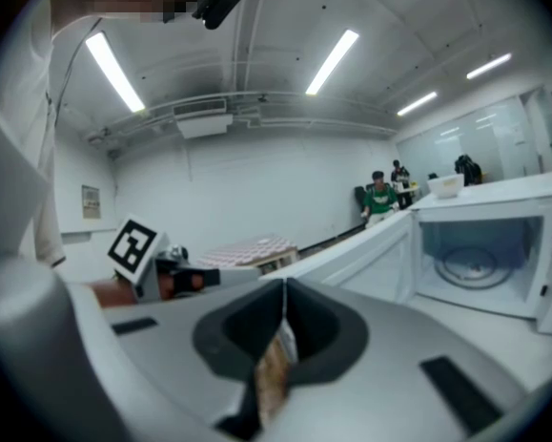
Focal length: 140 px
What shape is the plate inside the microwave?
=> The plate inside the microwave is round.
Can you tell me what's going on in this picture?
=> A gripper is in the foreground of a white-walled room with a microwave on the right, a table with a checked cover, and a person in green sitting in the background.
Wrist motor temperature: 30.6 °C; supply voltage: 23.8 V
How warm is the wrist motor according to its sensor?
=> 30.6 °C
Estimate the camera's range to the door near (381, 255).
=> ~22 centimeters
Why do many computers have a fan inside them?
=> The fan moves air over the hot parts to keep them from overheating.
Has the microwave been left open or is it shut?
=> The microwave has been left open.
